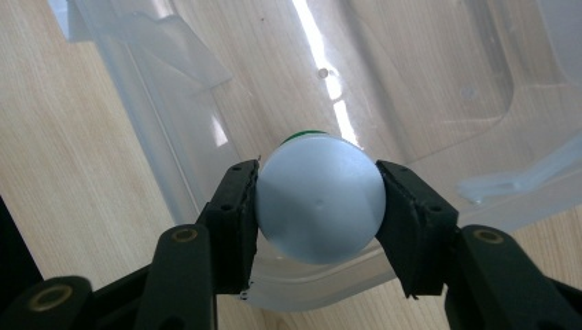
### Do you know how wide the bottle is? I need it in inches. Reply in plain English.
Measured across, the bottle comes to 1.5 inches.

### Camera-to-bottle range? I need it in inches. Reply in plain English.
The bottle is at a depth of 3.4 inches.

